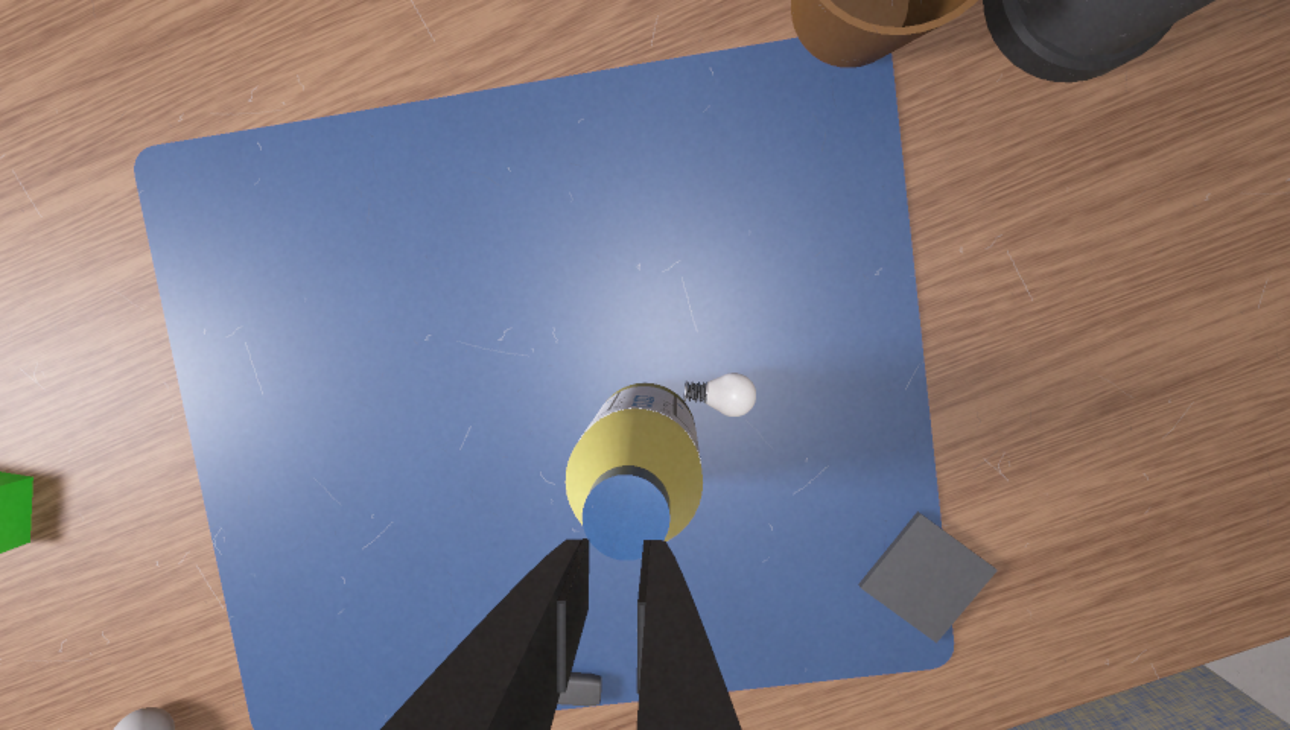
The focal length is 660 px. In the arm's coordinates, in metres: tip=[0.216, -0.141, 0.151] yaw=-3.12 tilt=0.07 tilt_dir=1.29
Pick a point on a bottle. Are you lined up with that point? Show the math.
Bottle: pixel (636, 470)
Spot straight below the gripper: (636, 480)
Offset right in the picture ≈ -0.001 m
Offset up in the picture ≈ 0.001 m
Picture right, in the arm's axes = (cos(yaw), sin(yaw)) = (cos(-3.12), sin(-3.12)) = (-1.000, -0.022)
Picture up, in the arm's axes = (-sin(yaw), cos(yaw)) = (0.022, -1.000)
Move = offset right · picture right + offset up · picture up = -0.001 · (-1.000, -0.022) + 0.001 · (0.022, -1.000) = (0.001, -0.001) m
Target = tip + move = (0.216, -0.141) + (0.001, -0.001) = (0.217, -0.142) m
Distance to move = √(0.001² + (-0.001)²) = 0.001 m
Lined up (within 0.02 m)? 0.001 < 0.02, so yes
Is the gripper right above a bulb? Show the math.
Bulb: pixel (724, 394)
Spot straight below the gripper: (636, 480)
Offset right in the picture ≈ 0.038 m
Offset up in the picture ≈ 0.011 m
Picture right, in the arm's axes = (cos(yaw), sin(yaw)) = (cos(-3.12), sin(-3.12)) = (-1.000, -0.022)
Picture up, in the arm's axes = (-sin(yaw), cos(yaw)) = (0.022, -1.000)
Move = offset right · picture right + offset up · picture up = 0.038 · (-1.000, -0.022) + 0.011 · (0.022, -1.000) = (-0.038, -0.012) m
Target = tip + move = (0.216, -0.141) + (-0.038, -0.012) = (0.178, -0.153) m
Distance to move = √((-0.038)² + (-0.012)²) = 0.040 m
Lined up (within 0.02 m)? 0.040 ≥ 0.02, so no
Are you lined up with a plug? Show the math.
Plug: pixel (581, 689)
Spot straight below the gripper: (636, 480)
Offset right in the picture ≈ -0.039 m
Offset up in the picture ≈ -0.160 m
Picture right, in the arm's axes = (cos(yaw), sin(yaw)) = (cos(-3.12), sin(-3.12)) = (-1.000, -0.022)
Picture up, in the arm's axes = (-sin(yaw), cos(yaw)) = (0.022, -1.000)
Move = offset right · picture right + offset up · picture up = -0.039 · (-1.000, -0.022) + (-0.160) · (0.022, -1.000) = (0.035, 0.161) m
Target = tip + move = (0.216, -0.141) + (0.035, 0.161) = (0.251, 0.020) m
Distance to move = √(0.035² + 0.161²) = 0.165 m
Lined up (within 0.02 m)? 0.165 ≥ 0.02, so no
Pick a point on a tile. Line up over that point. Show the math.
Tile: pixel (927, 577)
Spot straight below the gripper: (636, 480)
Offset right in the picture ≈ 0.151 m
Offset up in the picture ≈ -0.091 m
Picture right, in the arm's axes = (cos(yaw), sin(yaw)) = (cos(-3.12), sin(-3.12)) = (-1.000, -0.022)
Picture up, in the arm's axes = (-sin(yaw), cos(yaw)) = (0.022, -1.000)
Move = offset right · picture right + offset up · picture up = 0.151 · (-1.000, -0.022) + (-0.091) · (0.022, -1.000) = (-0.153, 0.088) m
Target = tip + move = (0.216, -0.141) + (-0.153, 0.088) = (0.063, -0.053) m
Distance to move = √((-0.153)² + 0.088²) = 0.177 m
Lined up before the move (within 0.02 m)? 0.177 ≥ 0.02, so no
